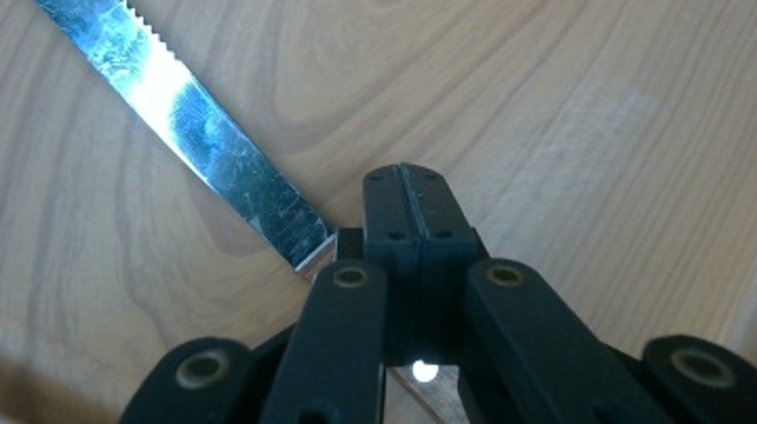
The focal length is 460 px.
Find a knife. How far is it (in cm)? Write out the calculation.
Pixel: (157, 91)
Edge pixels: (126, 100), (174, 56)
Apparent span = sqrt((174 - 126)**2 + (100 - 56)**2) = 65 px
Actual span ~ 1.5 cm
Depth = focal length * actual span / apparent span = 460 * 1.5 / 65 = 10.6 cm
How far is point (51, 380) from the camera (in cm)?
10.5
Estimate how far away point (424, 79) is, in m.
0.116
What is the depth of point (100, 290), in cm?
10.6
